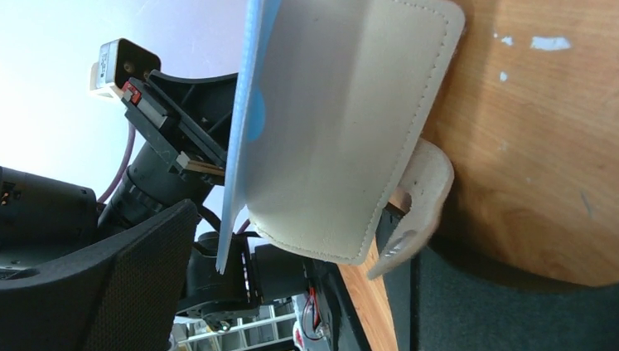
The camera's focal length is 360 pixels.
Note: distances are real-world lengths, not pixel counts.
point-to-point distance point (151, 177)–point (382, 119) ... 18 cm
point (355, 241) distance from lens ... 12 cm
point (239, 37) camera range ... 57 cm
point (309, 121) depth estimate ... 10 cm
